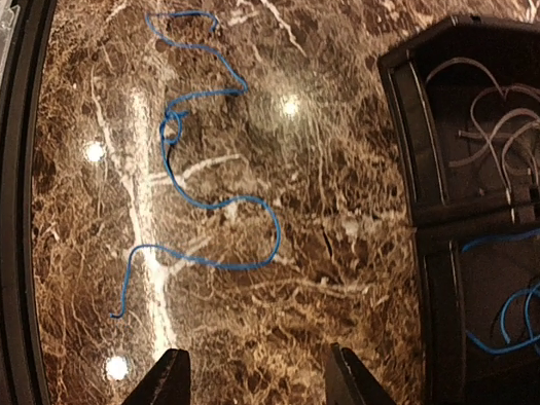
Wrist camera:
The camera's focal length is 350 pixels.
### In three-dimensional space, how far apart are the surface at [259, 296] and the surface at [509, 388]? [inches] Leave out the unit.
7.1

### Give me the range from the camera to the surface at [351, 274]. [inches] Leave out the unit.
8.8

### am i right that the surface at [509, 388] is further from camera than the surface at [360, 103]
No

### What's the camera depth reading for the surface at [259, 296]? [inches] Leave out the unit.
8.8

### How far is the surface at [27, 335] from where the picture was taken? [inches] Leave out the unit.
8.8

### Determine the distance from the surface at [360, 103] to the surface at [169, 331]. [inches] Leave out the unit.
8.3

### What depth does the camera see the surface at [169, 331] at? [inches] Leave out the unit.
8.7

